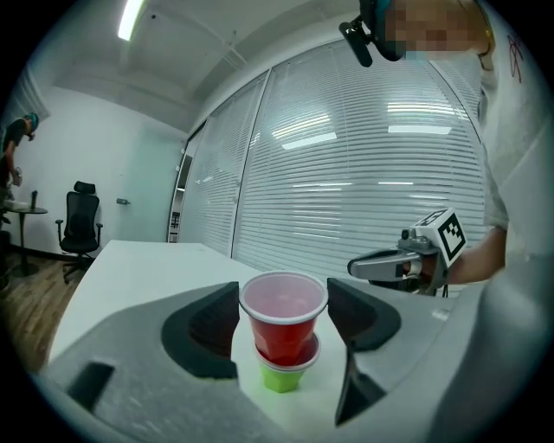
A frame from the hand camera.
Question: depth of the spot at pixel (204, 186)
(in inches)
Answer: 39.7 in

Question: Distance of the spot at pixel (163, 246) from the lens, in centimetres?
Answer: 63.3 cm

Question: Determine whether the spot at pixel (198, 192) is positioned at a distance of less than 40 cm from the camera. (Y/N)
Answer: N

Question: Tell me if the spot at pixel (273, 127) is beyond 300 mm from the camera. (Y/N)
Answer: Y

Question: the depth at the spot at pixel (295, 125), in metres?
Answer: 0.596 m

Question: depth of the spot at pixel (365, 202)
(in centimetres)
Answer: 40.6 cm

